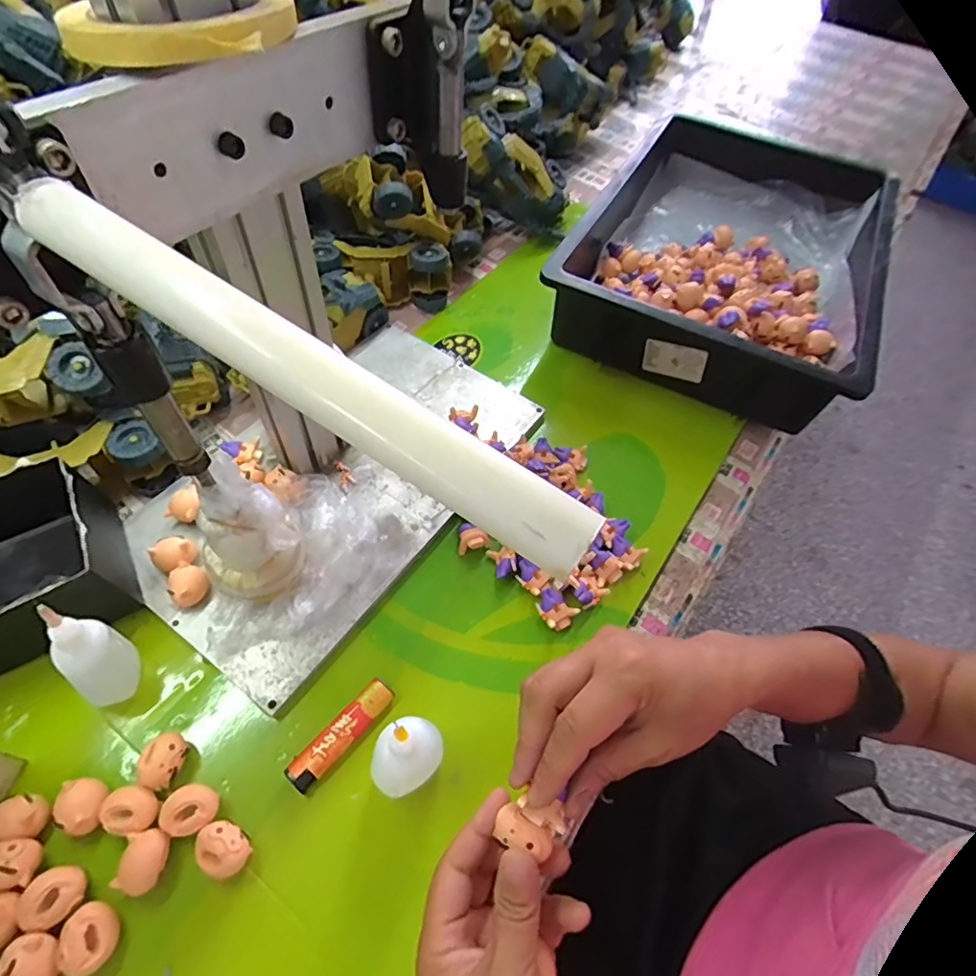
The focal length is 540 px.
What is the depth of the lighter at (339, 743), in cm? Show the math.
Edge pixels: (292, 784), (389, 688)
Actual size: about 9.2 cm
Size in pixels = sqrt((389 - 292)^2 + (784 - 688)^2) = 136 px
Distance from the camera = focal length * actual size / size in pixels = 540 * 9.2 / 136 = 36.5 cm
